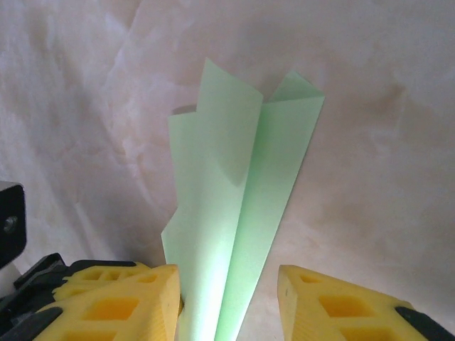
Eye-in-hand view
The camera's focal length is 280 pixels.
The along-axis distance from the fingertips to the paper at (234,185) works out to 0.042 m.
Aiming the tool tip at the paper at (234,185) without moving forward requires 0.003 m right and 0.013 m up.
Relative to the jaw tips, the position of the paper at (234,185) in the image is higher.
